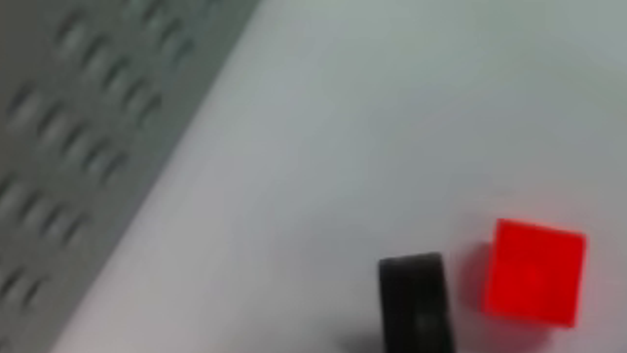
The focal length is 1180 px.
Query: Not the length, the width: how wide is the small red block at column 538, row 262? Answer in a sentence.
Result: The width across the small red block at column 538, row 262 works out to 1.5 cm.
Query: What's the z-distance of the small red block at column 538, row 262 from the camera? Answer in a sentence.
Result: From the viewpoint of this photo, the small red block at column 538, row 262 is 20.0 cm away.
